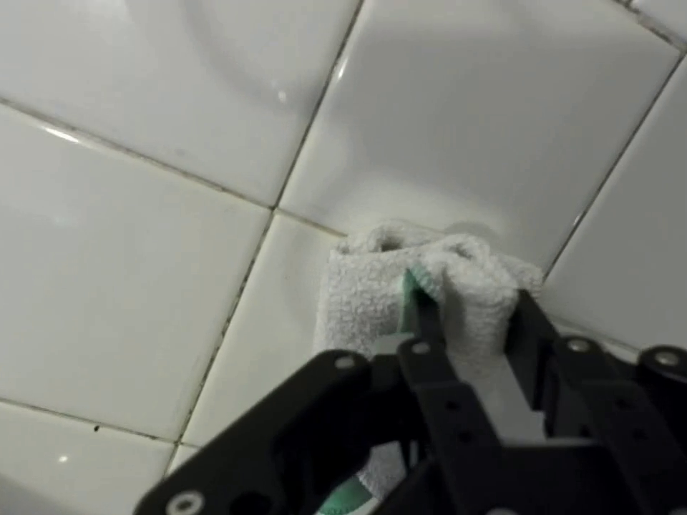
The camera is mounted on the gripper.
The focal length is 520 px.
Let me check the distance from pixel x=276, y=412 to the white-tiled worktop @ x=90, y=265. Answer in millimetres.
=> 120 mm.
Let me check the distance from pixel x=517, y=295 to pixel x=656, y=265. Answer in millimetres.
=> 94 mm.
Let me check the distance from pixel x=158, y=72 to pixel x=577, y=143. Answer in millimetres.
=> 146 mm.
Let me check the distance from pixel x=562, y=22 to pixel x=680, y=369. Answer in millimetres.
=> 120 mm.
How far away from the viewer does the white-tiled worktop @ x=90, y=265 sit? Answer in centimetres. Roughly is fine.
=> 19 cm.
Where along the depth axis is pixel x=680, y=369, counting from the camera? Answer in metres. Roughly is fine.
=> 0.11 m.
